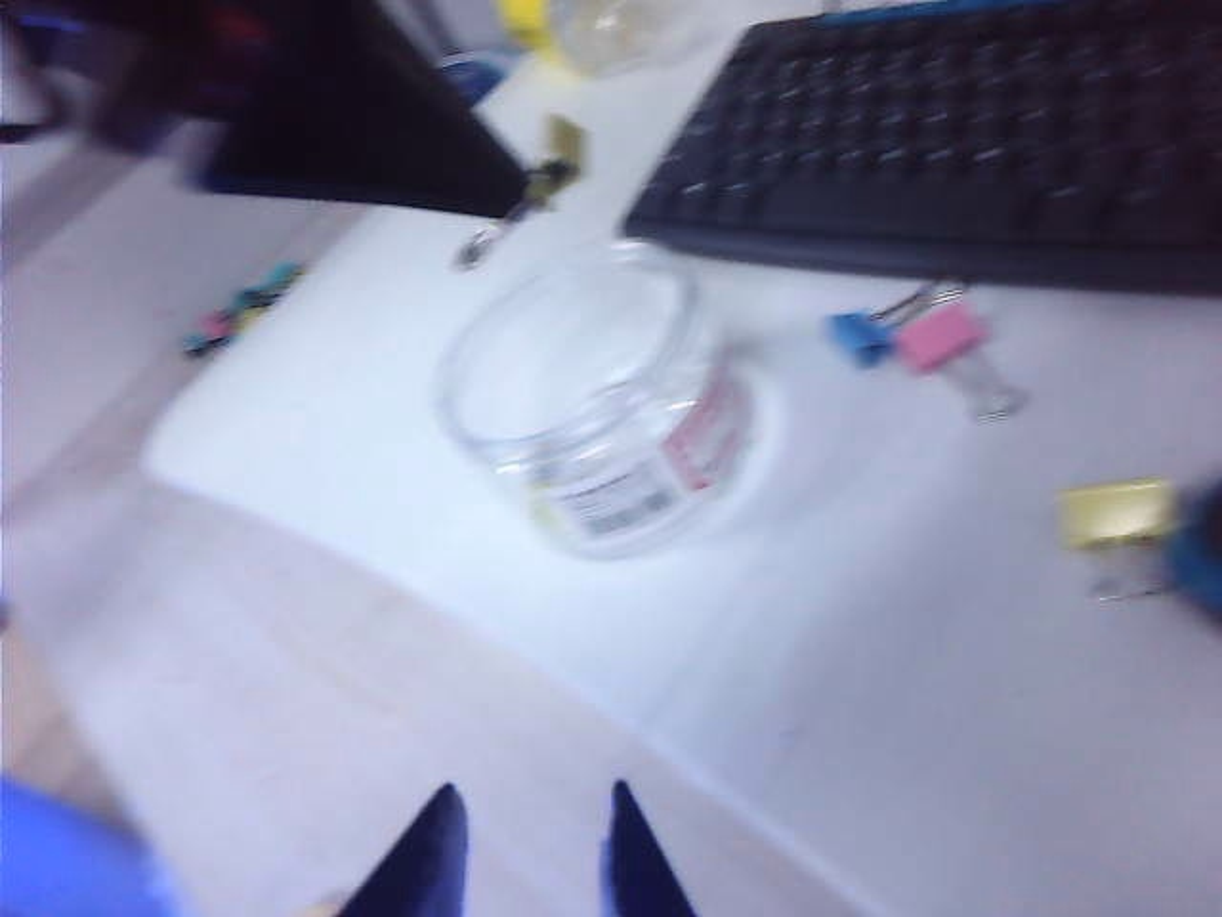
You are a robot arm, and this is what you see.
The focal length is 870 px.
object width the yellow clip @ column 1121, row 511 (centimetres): 1.6
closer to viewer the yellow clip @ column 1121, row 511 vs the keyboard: yellow clip
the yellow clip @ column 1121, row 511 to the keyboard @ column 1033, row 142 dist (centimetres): 14.9
